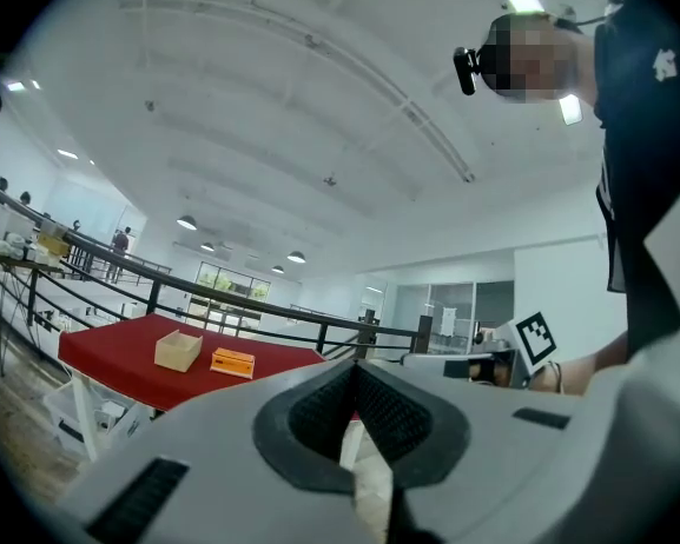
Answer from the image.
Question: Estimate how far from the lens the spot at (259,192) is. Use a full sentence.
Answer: Seen from the camera, the spot at (259,192) lies at a depth of 436.9 cm.

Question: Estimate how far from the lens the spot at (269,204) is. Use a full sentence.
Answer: Seen from the camera, the spot at (269,204) lies at a depth of 477.8 cm.

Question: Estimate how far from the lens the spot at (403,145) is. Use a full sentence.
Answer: Seen from the camera, the spot at (403,145) lies at a depth of 235.4 cm.

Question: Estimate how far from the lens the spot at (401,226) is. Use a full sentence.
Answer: Seen from the camera, the spot at (401,226) lies at a depth of 348.6 cm.

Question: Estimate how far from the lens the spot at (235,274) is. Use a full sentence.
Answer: Seen from the camera, the spot at (235,274) lies at a depth of 650.8 cm.

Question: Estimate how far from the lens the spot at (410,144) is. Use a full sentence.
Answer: Seen from the camera, the spot at (410,144) lies at a depth of 229.6 cm.

